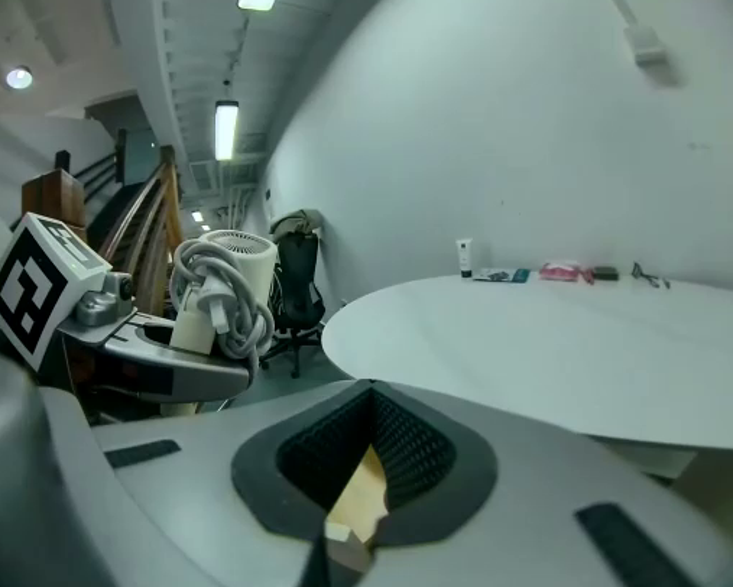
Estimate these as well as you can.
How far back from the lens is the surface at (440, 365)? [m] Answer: 0.267 m
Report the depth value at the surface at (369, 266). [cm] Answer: 124.6 cm
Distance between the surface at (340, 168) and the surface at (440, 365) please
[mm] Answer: 1288 mm
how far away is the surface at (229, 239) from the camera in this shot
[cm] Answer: 17.6 cm
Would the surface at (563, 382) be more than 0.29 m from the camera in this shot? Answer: no
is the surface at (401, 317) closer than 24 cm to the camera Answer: no
